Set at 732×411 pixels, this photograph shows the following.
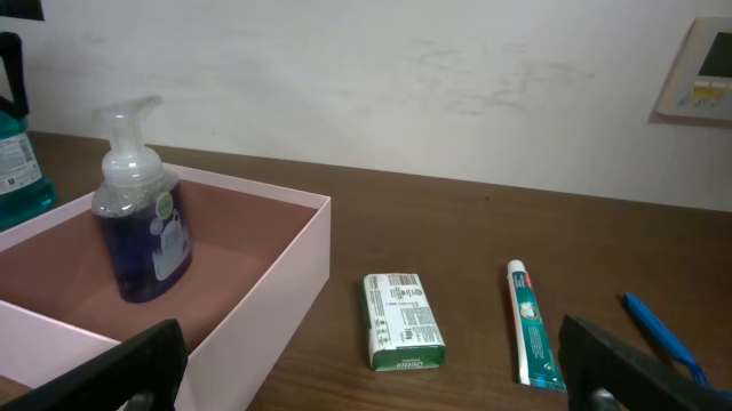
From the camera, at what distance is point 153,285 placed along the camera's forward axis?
1.084ft

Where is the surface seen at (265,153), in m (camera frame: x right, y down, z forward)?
(-0.171, -0.090, 0.656)

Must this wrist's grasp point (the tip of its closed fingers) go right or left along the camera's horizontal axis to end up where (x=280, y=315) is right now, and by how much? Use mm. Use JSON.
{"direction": "left", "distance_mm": 61}

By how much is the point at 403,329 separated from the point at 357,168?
0.390 m

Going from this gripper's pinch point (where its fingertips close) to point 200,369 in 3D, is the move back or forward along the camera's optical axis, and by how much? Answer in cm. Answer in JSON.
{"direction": "forward", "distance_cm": 9.3}

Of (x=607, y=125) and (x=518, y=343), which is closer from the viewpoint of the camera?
(x=518, y=343)

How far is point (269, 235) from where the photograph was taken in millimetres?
374

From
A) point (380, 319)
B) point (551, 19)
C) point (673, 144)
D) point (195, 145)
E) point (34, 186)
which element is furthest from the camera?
point (195, 145)

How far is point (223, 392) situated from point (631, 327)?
359 millimetres

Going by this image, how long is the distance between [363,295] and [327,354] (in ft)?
0.197

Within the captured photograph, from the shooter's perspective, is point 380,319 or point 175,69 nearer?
point 380,319

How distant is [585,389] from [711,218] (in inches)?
26.71

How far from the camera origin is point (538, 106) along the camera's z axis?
553 mm

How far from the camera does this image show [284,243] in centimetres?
37.3

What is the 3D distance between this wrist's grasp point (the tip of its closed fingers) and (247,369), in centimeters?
17.8

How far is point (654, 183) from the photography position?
1.903ft

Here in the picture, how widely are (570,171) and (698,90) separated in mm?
187

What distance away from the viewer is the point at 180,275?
1.183ft

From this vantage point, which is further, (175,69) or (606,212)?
(175,69)

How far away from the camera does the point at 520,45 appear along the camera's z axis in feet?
1.701

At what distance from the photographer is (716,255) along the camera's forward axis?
468 millimetres

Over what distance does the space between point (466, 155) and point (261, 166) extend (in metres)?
0.339

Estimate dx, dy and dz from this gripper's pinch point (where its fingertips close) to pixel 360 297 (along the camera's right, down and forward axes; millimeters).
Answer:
(-2, 55, 263)

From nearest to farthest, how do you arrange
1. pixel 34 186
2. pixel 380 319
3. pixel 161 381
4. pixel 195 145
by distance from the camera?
pixel 161 381 → pixel 380 319 → pixel 34 186 → pixel 195 145

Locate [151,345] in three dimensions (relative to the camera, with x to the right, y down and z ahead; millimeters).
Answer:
(-46, 31, 81)

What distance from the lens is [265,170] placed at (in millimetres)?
608

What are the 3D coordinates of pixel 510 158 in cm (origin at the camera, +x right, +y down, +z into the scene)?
(23.8, -7.5, 59.6)
